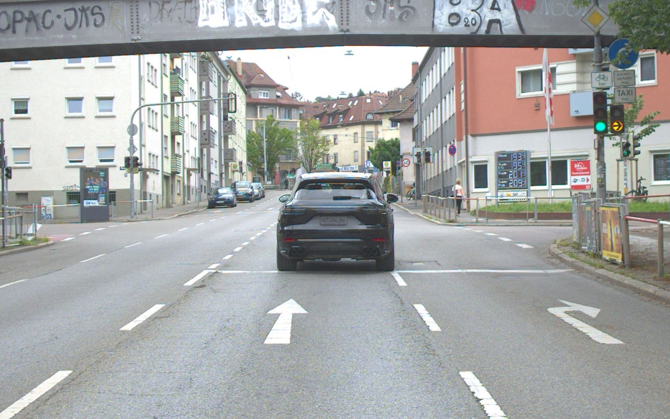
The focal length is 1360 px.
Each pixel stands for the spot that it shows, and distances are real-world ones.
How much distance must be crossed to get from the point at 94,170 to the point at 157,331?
198 feet

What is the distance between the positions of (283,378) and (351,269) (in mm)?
13103

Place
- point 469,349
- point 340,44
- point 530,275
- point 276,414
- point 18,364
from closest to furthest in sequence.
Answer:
point 276,414
point 18,364
point 469,349
point 530,275
point 340,44

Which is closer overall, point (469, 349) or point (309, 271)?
point (469, 349)

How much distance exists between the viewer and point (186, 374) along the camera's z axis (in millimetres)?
10948

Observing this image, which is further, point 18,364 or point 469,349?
point 469,349

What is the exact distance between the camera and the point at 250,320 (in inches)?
591

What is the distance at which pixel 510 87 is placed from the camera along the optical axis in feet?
209

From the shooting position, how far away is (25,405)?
9322 millimetres

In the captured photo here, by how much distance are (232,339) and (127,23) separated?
2059cm

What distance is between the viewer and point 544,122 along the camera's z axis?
6221 centimetres

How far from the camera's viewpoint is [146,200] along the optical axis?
68.6 metres

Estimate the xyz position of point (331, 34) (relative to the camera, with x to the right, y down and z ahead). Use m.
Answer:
(-0.08, -4.14, 32.53)

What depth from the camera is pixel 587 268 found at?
23.2 metres

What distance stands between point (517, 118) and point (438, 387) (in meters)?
53.9

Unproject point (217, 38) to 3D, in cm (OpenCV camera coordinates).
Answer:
(-281, -406, 3257)

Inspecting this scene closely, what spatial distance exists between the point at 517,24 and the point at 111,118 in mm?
43802

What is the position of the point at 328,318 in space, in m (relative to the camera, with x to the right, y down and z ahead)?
(-0.08, 1.21, 15.31)

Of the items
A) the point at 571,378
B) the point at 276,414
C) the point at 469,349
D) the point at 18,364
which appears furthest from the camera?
the point at 469,349

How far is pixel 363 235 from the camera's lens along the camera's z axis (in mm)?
21659

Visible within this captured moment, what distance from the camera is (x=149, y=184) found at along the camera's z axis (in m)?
74.6

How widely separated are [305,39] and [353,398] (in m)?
25.6

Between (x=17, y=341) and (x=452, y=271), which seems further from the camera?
(x=452, y=271)
